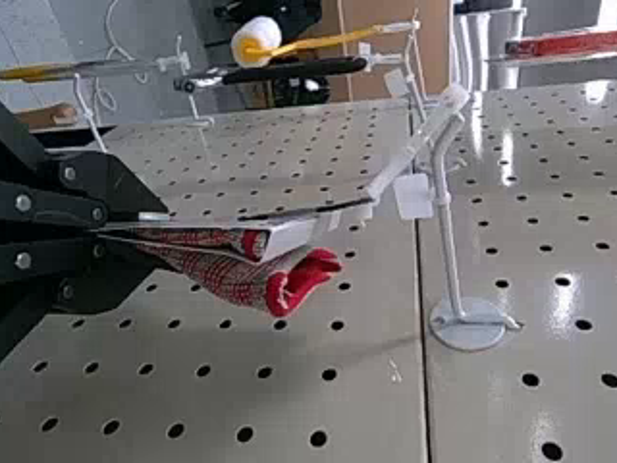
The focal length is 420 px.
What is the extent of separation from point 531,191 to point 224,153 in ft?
0.954

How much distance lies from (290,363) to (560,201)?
0.201m

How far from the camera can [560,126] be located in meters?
0.360

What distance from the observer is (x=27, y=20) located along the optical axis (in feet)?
5.446

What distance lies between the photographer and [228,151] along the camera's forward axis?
0.437 metres

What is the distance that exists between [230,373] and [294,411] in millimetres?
38

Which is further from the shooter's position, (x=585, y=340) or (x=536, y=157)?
(x=536, y=157)

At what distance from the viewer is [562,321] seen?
0.180 meters

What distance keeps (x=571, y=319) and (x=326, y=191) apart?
19.3cm

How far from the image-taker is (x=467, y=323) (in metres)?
0.187

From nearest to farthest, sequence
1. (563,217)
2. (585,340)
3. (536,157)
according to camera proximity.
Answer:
(585,340)
(563,217)
(536,157)

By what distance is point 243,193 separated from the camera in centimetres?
34.5

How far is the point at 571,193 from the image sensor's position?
0.266 m

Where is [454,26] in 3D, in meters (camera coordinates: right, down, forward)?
(1.166, -1.649, 3.261)

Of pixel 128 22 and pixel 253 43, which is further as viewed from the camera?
pixel 128 22

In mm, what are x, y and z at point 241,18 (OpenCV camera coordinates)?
(-465, -1501, 2962)

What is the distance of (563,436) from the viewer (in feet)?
0.456

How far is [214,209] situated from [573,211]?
0.821 ft

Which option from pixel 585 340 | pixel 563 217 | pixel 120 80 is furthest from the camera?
pixel 120 80

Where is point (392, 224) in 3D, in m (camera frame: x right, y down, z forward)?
(0.055, -0.004, 0.272)

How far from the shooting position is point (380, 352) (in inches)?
7.31

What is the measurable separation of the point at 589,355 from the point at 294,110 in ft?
1.435
